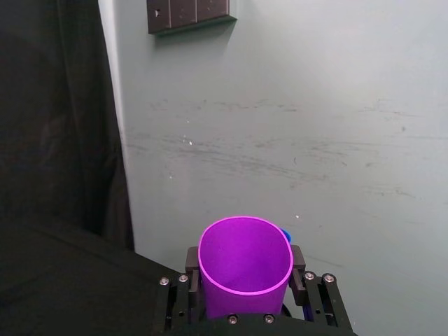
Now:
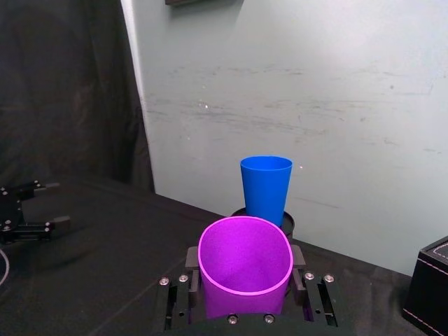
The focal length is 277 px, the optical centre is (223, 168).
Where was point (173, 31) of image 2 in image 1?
[156, 62]
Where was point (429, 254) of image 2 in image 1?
out of view
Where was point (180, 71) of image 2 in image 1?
[163, 103]
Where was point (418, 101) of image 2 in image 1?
[436, 146]
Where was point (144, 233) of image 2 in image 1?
[96, 311]
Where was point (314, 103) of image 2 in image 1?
[312, 144]
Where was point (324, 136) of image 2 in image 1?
[324, 182]
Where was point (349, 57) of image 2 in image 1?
[352, 94]
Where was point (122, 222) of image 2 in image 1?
[72, 292]
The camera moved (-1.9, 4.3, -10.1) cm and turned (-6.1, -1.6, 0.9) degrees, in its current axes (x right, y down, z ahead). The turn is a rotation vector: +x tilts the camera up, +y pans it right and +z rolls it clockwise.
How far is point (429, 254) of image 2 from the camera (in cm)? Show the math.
Same point in image 1: out of view, so can't triangulate
Depth ≈ 29.2 cm
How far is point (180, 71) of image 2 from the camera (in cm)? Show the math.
Same point in image 1: (163, 103)
Lens distortion: small
With the camera's turn undone = (163, 103) rotated by (6.1, 1.6, -0.9) degrees = (168, 72)
Disparity in x = 168 - 180 = -12 px
Pixels from centre = 168 - 223 = -55 px
Depth = (focal length · move right - pixels from centre · move ahead) / disparity = (277 · (-1.9) - (-55) · (-10.1)) / (-12) = (-526.3 - 555.5) / (-12) = -1081.8 / (-12) = 90.1 cm
